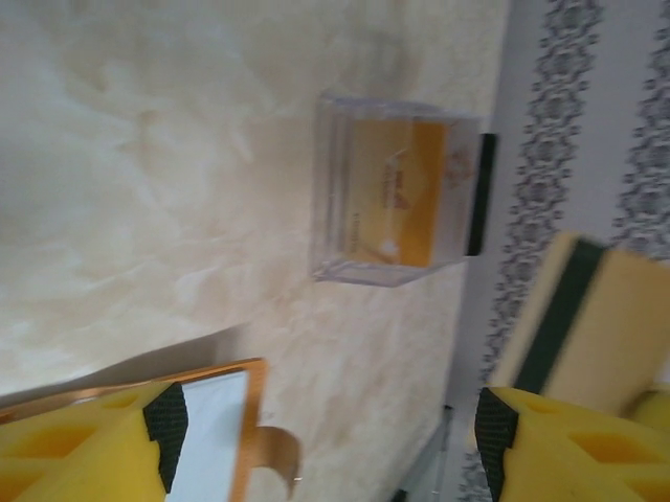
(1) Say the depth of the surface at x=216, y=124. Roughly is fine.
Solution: 17 centimeters.
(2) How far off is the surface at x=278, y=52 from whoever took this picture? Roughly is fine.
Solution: Depth: 19 centimeters.
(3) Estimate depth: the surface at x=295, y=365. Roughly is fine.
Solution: Somewhere near 25 centimeters.
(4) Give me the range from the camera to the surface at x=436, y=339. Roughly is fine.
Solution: It's 52 centimeters away.
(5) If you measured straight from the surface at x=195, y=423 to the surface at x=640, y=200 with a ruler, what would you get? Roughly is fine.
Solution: I get 61 centimeters.
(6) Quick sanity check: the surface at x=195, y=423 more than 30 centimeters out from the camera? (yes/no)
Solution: no
